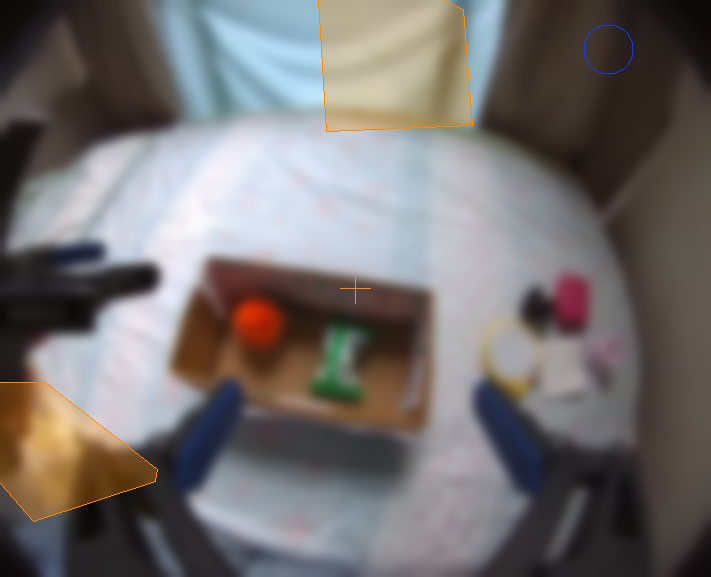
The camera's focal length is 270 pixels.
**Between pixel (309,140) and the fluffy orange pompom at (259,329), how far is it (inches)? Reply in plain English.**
roughly 20.4 inches

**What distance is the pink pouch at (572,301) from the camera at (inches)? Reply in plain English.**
14.9 inches.

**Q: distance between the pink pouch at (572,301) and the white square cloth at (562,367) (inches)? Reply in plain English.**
My estimate is 4.8 inches.

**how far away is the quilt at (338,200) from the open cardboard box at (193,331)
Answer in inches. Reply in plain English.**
Roughly 14.2 inches.

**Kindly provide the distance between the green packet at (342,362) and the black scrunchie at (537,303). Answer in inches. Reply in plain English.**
Just about 12.8 inches.

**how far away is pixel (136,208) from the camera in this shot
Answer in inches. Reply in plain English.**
The camera is 21.5 inches from pixel (136,208).

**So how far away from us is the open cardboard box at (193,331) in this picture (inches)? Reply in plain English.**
About 13.1 inches.

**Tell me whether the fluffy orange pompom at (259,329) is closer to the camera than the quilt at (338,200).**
yes

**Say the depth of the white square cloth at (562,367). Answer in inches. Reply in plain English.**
Roughly 14.4 inches from the viewpoint.

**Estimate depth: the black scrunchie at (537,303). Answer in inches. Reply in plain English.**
14.9 inches, roughly.

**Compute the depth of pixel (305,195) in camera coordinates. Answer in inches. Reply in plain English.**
Pixel (305,195) sits about 20.6 inches away.

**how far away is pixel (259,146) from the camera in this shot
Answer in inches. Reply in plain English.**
23.8 inches from the camera.

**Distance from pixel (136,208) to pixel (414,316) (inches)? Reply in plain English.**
Roughly 30.4 inches.

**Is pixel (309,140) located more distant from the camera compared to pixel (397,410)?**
yes

